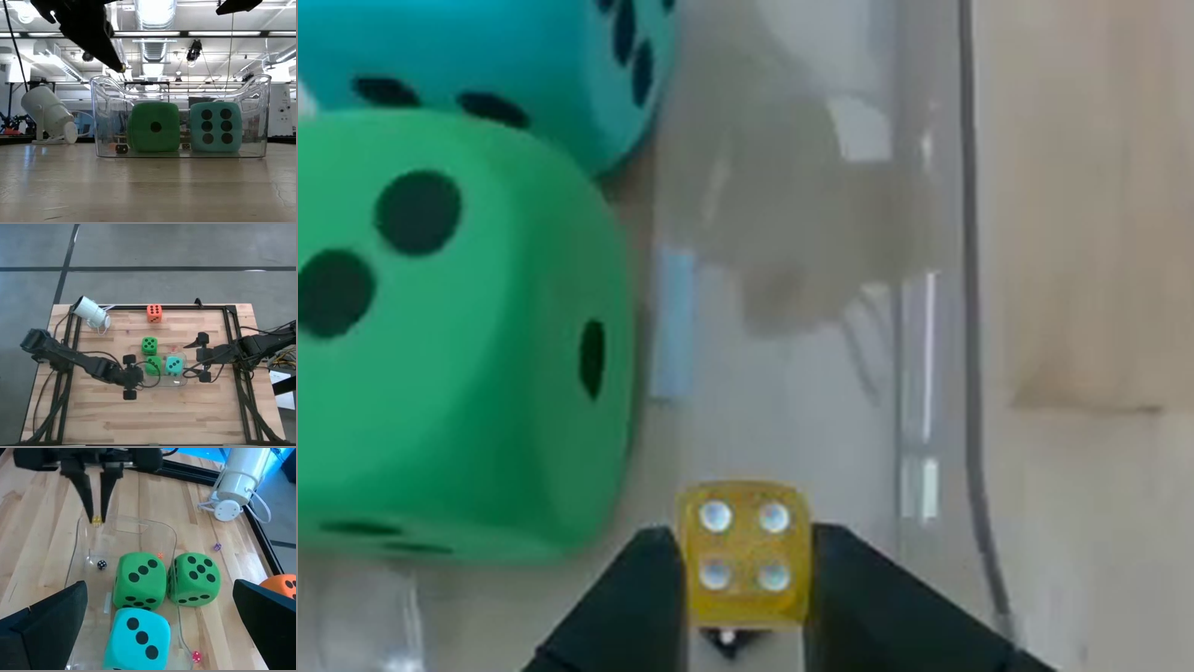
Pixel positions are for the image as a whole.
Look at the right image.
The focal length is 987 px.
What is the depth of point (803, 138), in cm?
26.2
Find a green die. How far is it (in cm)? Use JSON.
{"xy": [384, 336], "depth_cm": 17.0}
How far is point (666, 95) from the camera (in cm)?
27.3
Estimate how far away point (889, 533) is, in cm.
22.8
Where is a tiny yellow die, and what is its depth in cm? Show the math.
Location: (746, 557)
Edge pixels: (739, 481), (754, 630)
Size in the image = sqrt((754 - 739)^2 + (630 - 481)^2) = 150 px
Real size ≈ 1.6 cm
Distance from the camera = focal length * real size / size in the image = 987 * 1.6 / 150 = 10.5 cm
